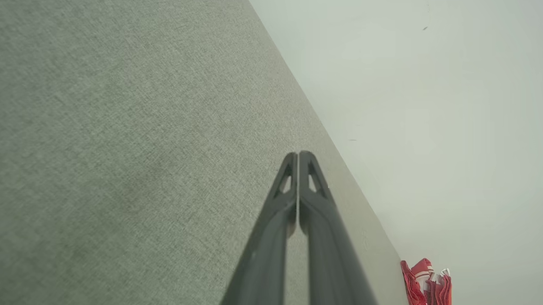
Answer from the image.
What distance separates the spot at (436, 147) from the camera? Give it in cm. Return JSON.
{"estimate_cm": 62.5}

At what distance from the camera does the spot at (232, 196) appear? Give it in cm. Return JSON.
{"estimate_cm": 22.9}

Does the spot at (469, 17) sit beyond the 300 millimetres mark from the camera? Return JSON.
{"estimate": true}

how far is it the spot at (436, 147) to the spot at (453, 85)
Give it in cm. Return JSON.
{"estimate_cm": 16.5}

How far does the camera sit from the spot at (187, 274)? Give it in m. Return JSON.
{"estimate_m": 0.171}

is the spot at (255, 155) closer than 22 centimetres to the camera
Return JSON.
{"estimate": false}

